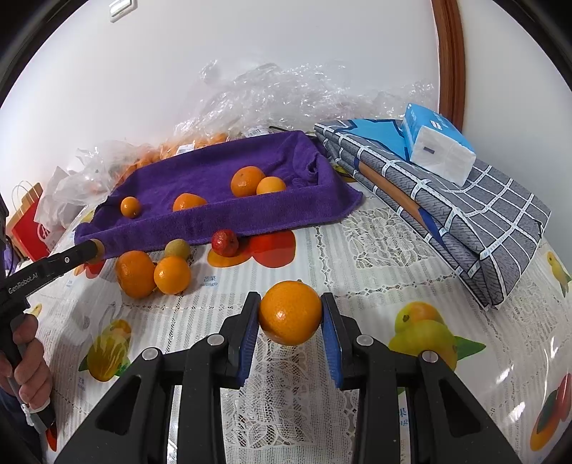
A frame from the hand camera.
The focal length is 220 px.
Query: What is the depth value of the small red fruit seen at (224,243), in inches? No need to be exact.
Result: 7 inches
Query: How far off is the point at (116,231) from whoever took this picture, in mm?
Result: 192 millimetres
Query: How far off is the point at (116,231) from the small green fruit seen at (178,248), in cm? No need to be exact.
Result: 10 centimetres
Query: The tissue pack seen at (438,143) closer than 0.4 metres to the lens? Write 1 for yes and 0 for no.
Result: 1
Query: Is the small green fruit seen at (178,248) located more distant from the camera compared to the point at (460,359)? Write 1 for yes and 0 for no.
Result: 1
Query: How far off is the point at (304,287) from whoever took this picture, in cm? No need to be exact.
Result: 11 centimetres
